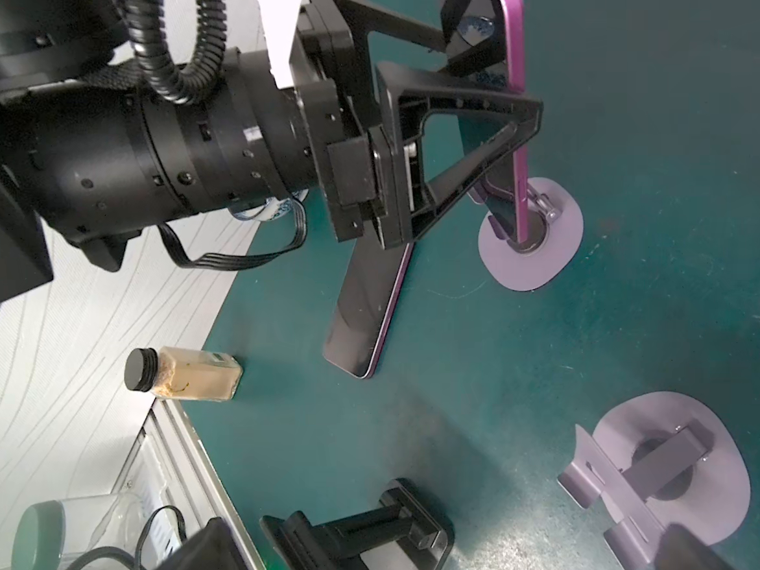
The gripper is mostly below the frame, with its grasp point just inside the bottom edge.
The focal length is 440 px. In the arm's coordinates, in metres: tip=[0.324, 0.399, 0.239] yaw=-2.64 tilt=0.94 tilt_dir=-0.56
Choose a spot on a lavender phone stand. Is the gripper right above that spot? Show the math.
Lavender phone stand: pixel (659, 460)
Going straight down, the gripper lands at: (638, 494)
Gap right in the image ~ 0.020 m
Gap up in the image ~ 0.019 m
Image right, in the arm's axes = (cos(yaw), sin(yaw)) = (cos(-2.64), sin(-2.64)) = (-0.877, -0.481)
Image up, in the arm's axes = (-sin(yaw), cos(yaw)) = (0.481, -0.877)
Move = gap right * image right + gap up * image up = 0.020 * (-0.877, -0.481) + 0.019 * (0.481, -0.877) = (-0.008, -0.026) m
Goal = tip + move = (0.324, 0.399) + (-0.008, -0.026) = (0.316, 0.373) m
Length of the move = sqrt((-0.008)**2 + (-0.026)**2) = 0.027 m
Lined up (within 0.02 m)? 0.027 >= 0.02, so no
